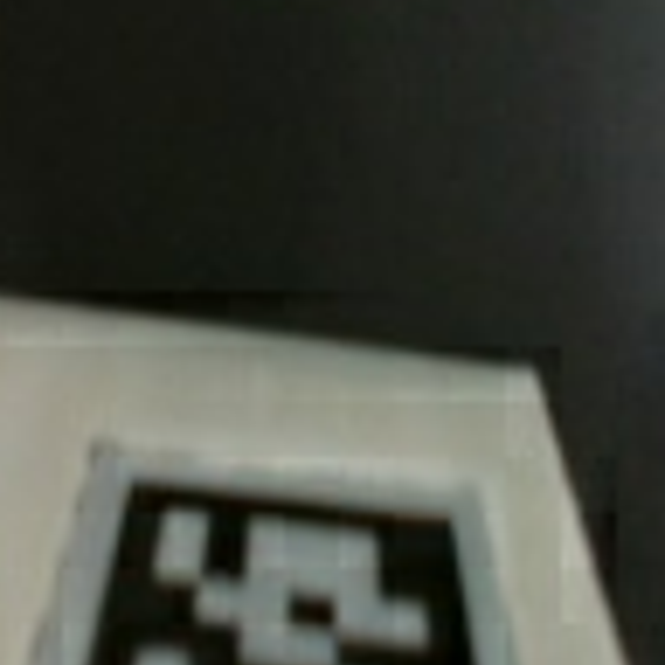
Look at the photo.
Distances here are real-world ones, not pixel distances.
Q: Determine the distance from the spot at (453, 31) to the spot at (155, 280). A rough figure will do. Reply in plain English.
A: The spot at (453, 31) and the spot at (155, 280) sit about 1 in from each other.
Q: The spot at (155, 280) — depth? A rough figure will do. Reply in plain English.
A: In camera coordinates, the spot at (155, 280) has a depth of 3 in.
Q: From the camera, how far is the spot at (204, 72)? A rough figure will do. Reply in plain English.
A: The spot at (204, 72) appears at a camera distance of 3 in.
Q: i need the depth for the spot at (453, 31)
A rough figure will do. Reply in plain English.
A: The camera is separated from the spot at (453, 31) by 3 in.
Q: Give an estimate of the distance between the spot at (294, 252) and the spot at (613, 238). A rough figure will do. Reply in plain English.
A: distance from the spot at (294, 252) to the spot at (613, 238) is roughly 1 in
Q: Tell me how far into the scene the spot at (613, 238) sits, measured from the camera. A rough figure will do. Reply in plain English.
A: The distance from the camera to the spot at (613, 238) is 3 in.
